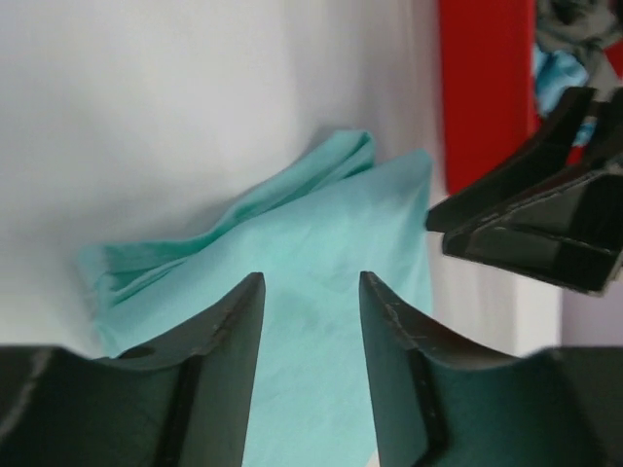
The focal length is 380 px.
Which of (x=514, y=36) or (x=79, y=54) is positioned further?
(x=514, y=36)

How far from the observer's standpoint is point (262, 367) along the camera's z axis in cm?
21.2

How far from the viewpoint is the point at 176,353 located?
0.072 meters

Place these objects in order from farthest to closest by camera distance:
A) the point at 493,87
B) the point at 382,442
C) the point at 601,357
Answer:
the point at 493,87, the point at 382,442, the point at 601,357

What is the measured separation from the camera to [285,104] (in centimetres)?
22.5

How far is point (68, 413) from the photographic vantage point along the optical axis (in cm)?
3.9

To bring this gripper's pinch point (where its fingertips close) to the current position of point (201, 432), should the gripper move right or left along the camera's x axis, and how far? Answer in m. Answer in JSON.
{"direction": "left", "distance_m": 0.019}

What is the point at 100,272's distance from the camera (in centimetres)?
15.8

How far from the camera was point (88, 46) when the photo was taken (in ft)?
0.510

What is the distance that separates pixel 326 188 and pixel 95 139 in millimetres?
123

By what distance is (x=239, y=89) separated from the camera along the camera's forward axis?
8.01 inches

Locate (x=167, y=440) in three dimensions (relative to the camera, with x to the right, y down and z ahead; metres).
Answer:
(-0.024, 0.035, 0.062)

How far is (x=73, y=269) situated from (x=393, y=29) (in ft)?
0.882

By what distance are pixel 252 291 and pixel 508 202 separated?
0.503 feet

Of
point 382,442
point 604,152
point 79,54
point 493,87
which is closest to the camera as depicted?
point 382,442

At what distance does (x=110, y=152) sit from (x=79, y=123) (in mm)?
16

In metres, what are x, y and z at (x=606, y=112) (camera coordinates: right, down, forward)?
(0.160, -0.063, 0.205)

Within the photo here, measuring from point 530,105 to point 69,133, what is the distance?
0.294 m

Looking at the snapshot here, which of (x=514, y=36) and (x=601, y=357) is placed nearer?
(x=601, y=357)

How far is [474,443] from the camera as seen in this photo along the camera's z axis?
0.054 meters

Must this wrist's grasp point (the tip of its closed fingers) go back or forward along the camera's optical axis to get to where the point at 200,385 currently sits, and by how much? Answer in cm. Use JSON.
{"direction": "back", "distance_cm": 8.0}

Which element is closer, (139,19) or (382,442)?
(382,442)

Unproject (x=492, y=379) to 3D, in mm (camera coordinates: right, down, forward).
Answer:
(21, 18, 44)

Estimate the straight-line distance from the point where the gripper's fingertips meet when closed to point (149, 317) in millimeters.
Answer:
76

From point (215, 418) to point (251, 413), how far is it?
0.475 feet

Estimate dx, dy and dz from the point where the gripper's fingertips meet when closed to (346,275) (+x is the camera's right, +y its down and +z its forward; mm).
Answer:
(23, 11, 93)

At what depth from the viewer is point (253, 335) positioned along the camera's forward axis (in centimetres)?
12.7
